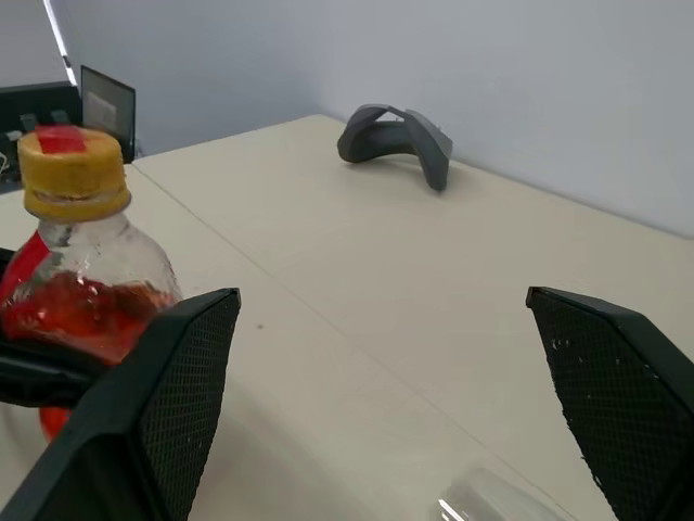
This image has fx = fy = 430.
Prompt: What depth does the camera see pixel <280, 300> at?
A: 261 millimetres B: 398 millimetres
Response: B

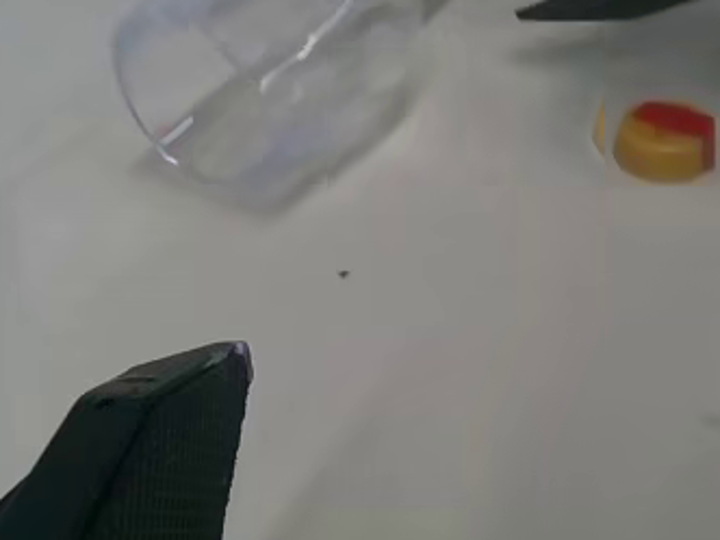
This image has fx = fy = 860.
Prompt: What depth does the camera see pixel <363, 465> at?
A: 111 millimetres B: 311 millimetres C: 186 millimetres
Response: C

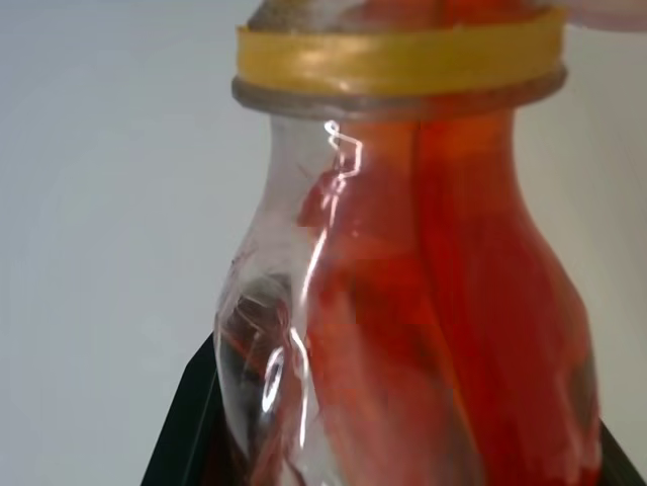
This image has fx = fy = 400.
Prompt: What depth does the camera see pixel <154, 274> at?
A: 156 millimetres B: 498 millimetres C: 279 millimetres D: 891 millimetres
Response: C

